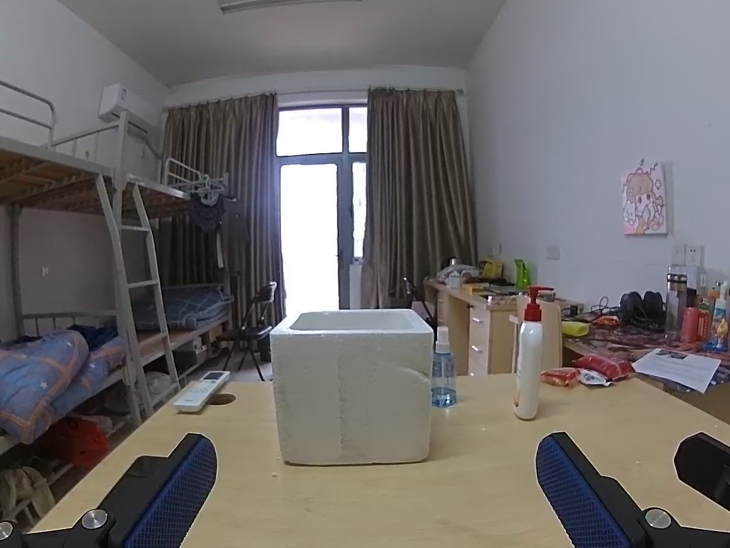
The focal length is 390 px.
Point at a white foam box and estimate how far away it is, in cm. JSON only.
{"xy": [351, 386], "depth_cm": 41.3}
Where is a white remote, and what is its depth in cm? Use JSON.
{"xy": [201, 391], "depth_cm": 61.8}
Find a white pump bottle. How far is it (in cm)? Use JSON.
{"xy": [528, 364], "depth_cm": 52.9}
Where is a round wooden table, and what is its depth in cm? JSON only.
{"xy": [383, 545], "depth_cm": 29.6}
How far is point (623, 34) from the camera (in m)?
1.101
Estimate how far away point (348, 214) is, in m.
3.888
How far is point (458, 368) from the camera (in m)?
2.783
